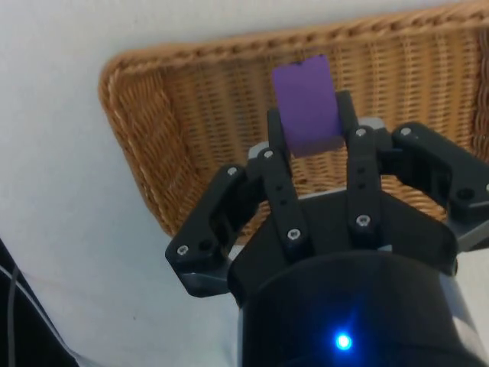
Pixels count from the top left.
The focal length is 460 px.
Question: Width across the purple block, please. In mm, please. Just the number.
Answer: 25

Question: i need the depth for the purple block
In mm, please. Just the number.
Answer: 204

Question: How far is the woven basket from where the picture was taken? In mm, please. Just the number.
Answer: 383

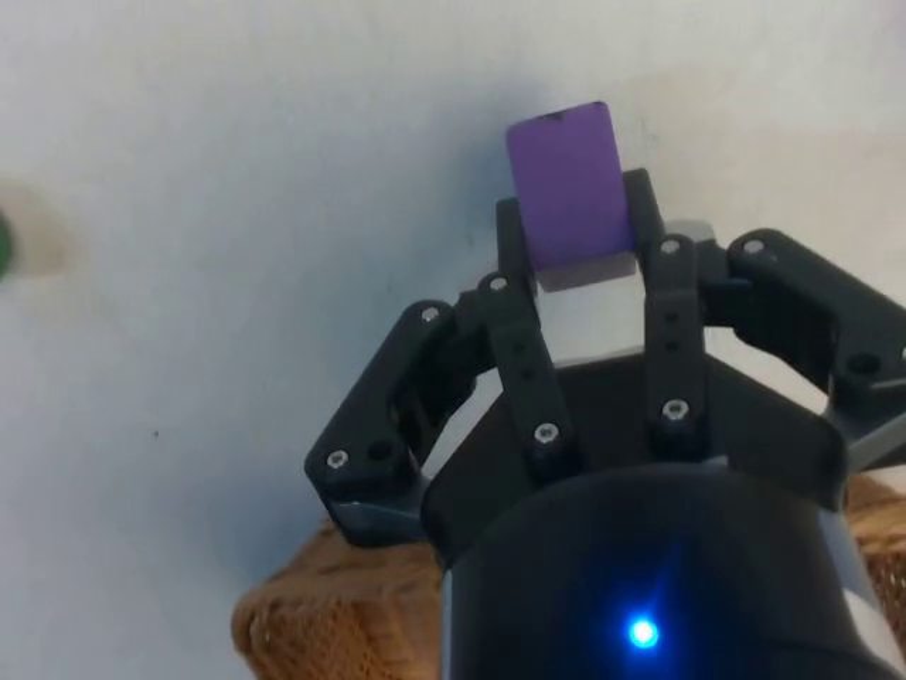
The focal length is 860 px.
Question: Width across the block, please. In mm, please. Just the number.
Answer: 24

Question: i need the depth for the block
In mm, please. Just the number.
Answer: 205

